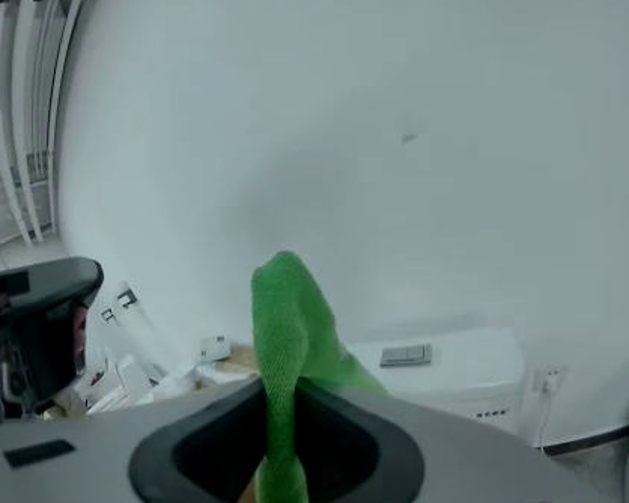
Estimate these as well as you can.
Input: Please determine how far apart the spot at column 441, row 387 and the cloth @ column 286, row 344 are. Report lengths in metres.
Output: 0.310 metres.
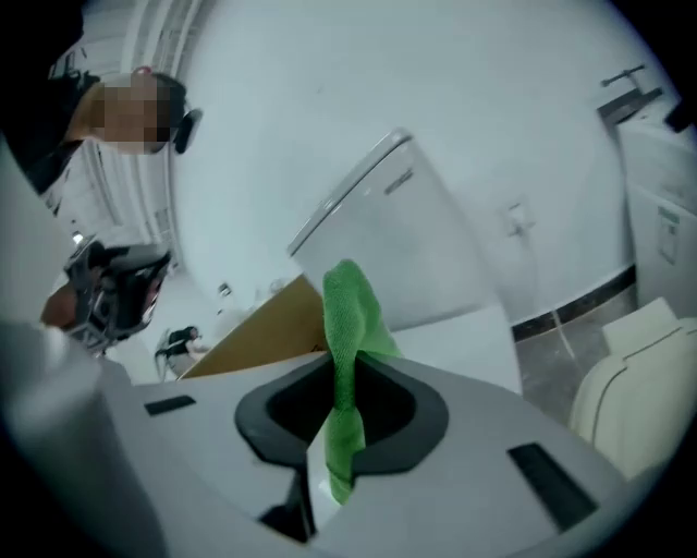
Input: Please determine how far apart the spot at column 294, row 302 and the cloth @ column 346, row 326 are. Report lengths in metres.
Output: 0.417 metres.
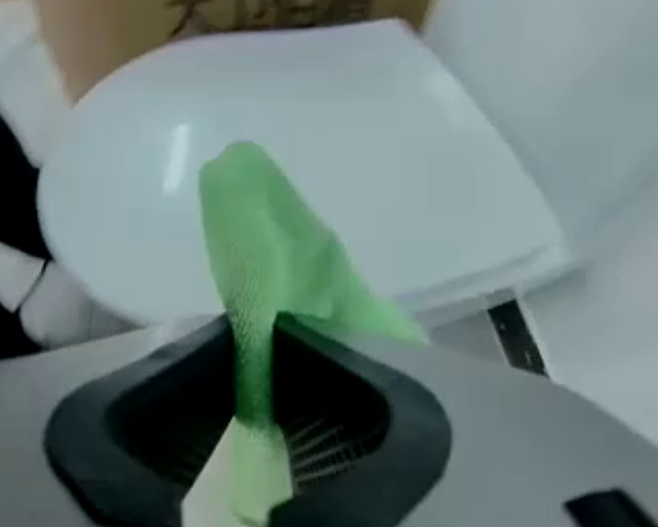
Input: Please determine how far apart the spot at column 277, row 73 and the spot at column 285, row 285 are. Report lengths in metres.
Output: 0.309 metres.
